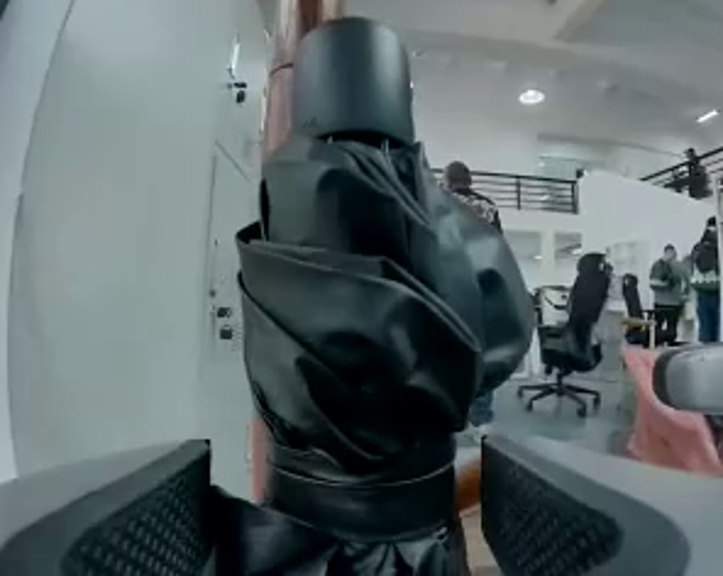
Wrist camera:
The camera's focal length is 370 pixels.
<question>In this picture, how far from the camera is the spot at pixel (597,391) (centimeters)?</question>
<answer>It's about 256.2 cm away.</answer>
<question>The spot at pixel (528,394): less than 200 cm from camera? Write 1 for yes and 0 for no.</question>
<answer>0</answer>
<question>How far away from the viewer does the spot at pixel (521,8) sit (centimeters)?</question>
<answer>That's 178.2 cm.</answer>
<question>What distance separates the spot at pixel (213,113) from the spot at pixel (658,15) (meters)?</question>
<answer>Roughly 2.752 m in a straight line.</answer>
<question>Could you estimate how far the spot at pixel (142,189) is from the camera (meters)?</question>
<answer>The depth is 0.566 m.</answer>
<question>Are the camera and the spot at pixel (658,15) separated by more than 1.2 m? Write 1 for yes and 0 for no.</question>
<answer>1</answer>
